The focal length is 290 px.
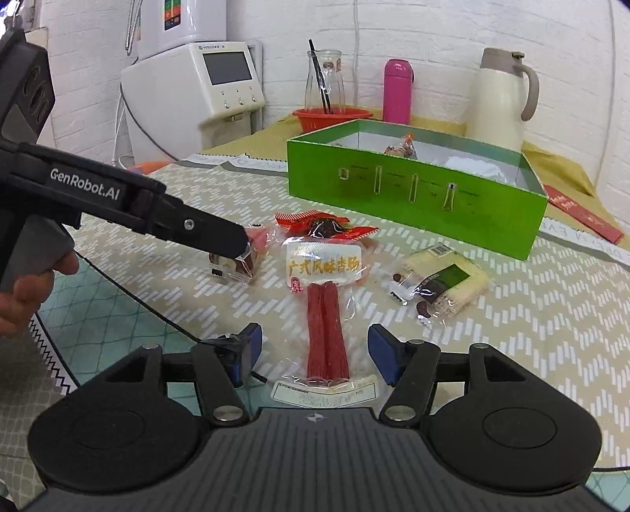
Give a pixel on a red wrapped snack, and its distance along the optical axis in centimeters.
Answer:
(327,229), 25.5 centimeters

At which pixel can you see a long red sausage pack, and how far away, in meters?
[327, 327], 0.172 meters

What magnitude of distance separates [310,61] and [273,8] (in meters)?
0.307

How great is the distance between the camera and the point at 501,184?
21.3 cm

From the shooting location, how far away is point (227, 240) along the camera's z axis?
0.473 feet

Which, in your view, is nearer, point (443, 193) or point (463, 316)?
point (463, 316)

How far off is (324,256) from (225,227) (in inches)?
3.34

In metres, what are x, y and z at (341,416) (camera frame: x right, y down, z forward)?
(0.005, 0.033, 0.054)

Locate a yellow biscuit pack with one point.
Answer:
[441,282]

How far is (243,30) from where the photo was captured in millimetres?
684

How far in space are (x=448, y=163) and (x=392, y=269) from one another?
0.144 m

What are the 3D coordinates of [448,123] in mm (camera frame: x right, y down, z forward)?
(313, -313, 595)

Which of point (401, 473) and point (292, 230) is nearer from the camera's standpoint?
point (401, 473)

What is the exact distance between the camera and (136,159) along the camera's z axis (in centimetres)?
84.6

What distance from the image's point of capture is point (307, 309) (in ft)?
0.613

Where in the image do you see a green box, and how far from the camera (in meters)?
[414,197], 0.267 meters

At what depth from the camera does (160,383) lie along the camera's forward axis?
0.065 metres

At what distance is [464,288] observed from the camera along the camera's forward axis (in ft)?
0.618

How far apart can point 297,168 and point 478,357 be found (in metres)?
0.285

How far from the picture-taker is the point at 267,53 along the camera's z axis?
0.703m

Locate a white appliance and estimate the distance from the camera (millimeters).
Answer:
[205,95], 597 millimeters

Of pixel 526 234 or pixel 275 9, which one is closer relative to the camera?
pixel 526 234
